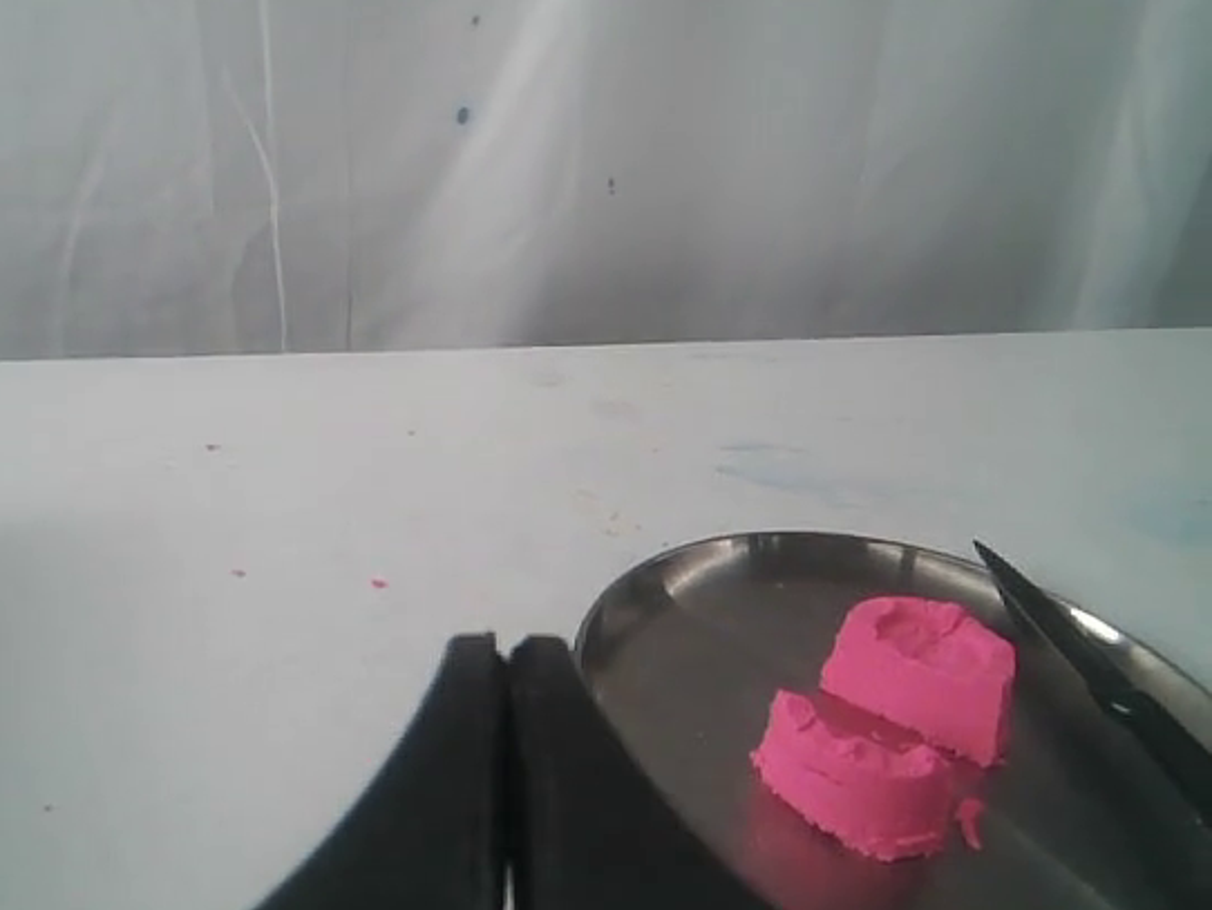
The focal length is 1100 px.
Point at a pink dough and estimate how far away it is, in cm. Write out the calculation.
Position in the image: (911, 660)
Edges: (905, 725), (963, 609)
Size in pixels = sqrt((963 - 905)^2 + (725 - 609)^2) = 130 px
Real size ≈ 5.2 cm
Depth = focal length * real size / size in pixels = 1100 * 5.2 / 130 = 44.0 cm
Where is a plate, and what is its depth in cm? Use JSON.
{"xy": [1081, 906], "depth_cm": 34.9}
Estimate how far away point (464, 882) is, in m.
0.072
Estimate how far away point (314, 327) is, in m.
0.794
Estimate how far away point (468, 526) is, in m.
0.536
